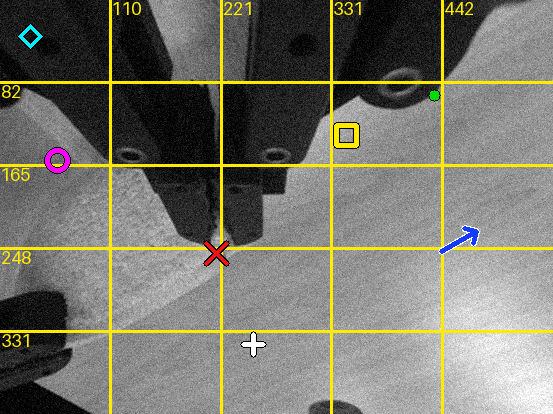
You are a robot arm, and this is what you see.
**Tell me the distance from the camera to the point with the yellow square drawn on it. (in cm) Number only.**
19.0

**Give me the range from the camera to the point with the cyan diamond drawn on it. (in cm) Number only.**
4.5

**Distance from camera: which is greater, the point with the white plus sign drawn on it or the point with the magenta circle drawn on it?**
point with the white plus sign drawn on it

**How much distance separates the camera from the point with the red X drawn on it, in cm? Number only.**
10.7

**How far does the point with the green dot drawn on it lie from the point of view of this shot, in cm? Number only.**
17.5

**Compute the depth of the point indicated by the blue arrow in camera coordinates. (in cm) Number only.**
21.5

